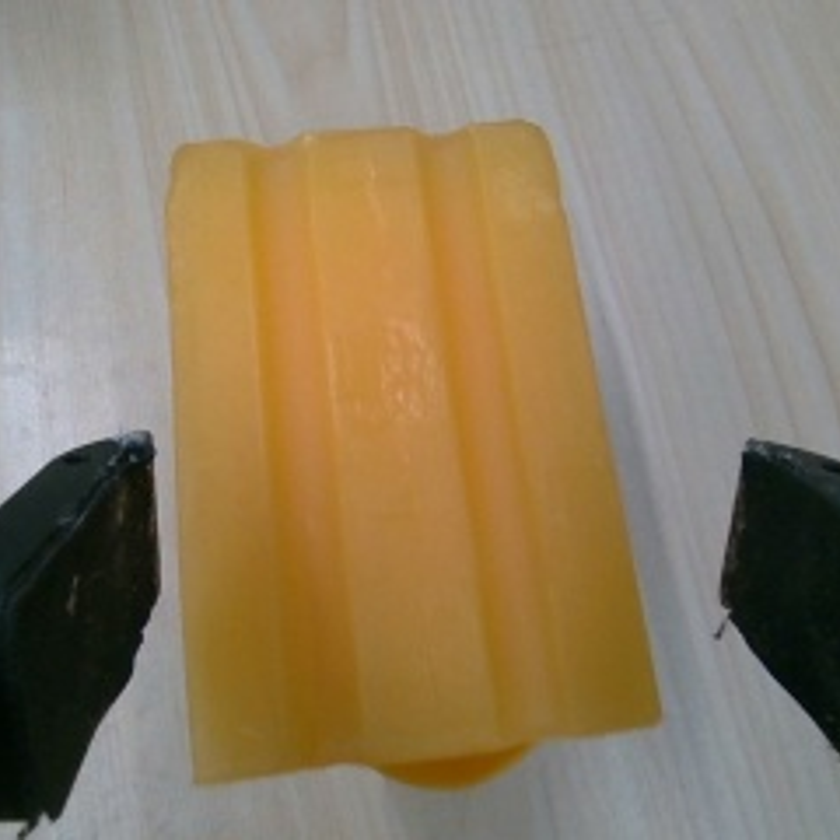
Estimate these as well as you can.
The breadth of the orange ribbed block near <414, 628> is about 7 cm.
